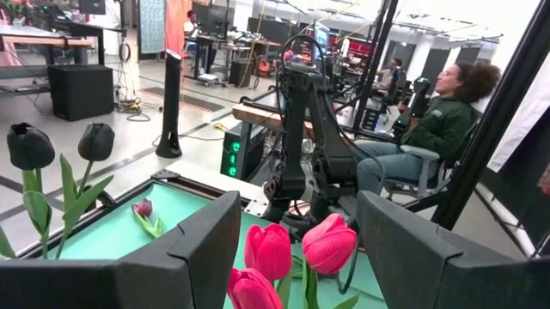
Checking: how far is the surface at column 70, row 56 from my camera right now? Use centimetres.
~329 centimetres.

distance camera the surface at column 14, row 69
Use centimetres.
~278 centimetres.

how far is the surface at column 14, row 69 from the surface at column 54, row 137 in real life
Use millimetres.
~824 millimetres.

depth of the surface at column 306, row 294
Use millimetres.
~223 millimetres.

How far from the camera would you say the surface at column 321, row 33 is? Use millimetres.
~3009 millimetres.

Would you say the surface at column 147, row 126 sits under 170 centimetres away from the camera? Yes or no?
No.

